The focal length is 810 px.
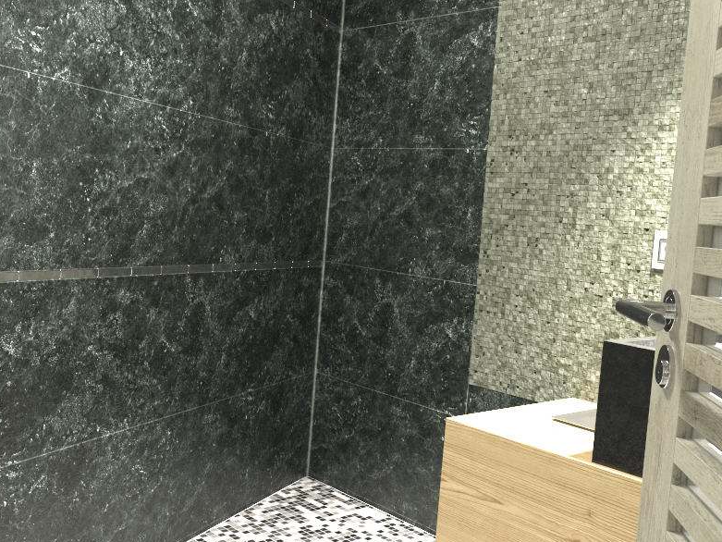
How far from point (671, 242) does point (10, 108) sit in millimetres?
1878

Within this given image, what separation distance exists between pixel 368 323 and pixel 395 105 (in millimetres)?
994

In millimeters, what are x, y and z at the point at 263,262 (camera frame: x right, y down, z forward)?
(-407, -37, 3553)

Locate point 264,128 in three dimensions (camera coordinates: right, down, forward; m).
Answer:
(-0.39, -0.59, 3.46)

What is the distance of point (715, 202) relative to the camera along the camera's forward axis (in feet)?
3.18

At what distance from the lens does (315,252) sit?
3.96 metres

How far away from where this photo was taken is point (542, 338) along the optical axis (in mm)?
2955

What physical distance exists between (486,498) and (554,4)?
1808 millimetres

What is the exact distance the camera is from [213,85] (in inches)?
123

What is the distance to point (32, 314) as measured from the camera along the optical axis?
249cm

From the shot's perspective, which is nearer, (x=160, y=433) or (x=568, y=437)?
(x=568, y=437)

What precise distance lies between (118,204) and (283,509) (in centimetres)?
161

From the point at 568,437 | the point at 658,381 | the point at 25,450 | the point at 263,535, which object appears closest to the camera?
the point at 658,381

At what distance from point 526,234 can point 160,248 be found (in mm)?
1313

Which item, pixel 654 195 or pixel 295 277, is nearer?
pixel 654 195

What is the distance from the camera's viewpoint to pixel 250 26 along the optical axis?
329 cm

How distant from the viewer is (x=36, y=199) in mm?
2462

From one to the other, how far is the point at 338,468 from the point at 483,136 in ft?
5.72

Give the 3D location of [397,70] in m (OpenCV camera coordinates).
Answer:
(0.17, -0.89, 3.64)

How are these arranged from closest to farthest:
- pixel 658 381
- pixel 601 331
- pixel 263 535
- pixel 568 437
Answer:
pixel 658 381 → pixel 568 437 → pixel 601 331 → pixel 263 535

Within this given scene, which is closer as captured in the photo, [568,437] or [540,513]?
[540,513]

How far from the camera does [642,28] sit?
263 cm

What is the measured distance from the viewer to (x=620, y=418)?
1.98 m
